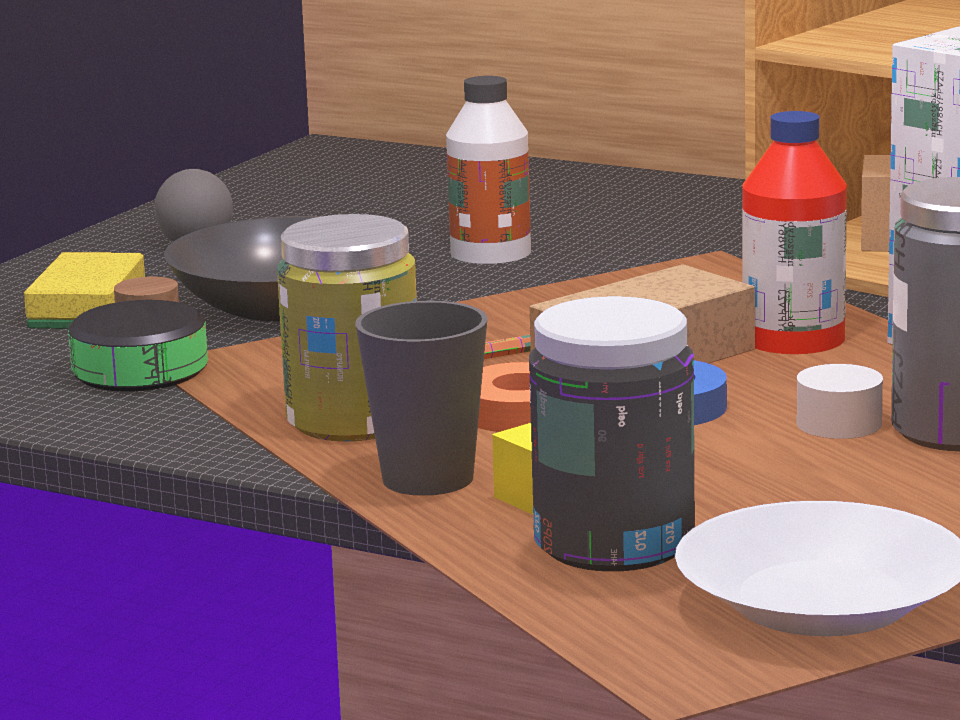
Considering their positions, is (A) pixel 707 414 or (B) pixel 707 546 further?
(A) pixel 707 414

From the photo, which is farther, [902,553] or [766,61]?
[766,61]

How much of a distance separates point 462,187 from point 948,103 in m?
0.401

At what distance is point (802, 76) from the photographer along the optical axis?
6.065ft

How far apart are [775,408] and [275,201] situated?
1.993ft

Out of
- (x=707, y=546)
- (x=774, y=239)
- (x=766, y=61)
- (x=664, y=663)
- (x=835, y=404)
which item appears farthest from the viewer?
(x=766, y=61)

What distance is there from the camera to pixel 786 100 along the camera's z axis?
1839mm

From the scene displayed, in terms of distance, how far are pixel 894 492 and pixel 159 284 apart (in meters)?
0.534

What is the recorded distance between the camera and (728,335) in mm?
1669

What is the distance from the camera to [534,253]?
1.912m

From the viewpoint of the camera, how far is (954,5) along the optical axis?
191.0 cm

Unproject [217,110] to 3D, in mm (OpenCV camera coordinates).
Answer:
(-451, -429, 4619)

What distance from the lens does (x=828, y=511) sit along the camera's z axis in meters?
1.373

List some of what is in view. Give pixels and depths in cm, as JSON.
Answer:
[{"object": "bottle", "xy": [488, 177], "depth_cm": 187.2}, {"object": "jar", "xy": [612, 433], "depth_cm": 133.1}]

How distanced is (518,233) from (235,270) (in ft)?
0.663

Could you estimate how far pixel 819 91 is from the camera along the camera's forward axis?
186.8cm

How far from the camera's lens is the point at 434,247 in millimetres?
1935

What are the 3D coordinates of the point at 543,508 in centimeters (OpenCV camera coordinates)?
(3.2, 7.6, 136.7)
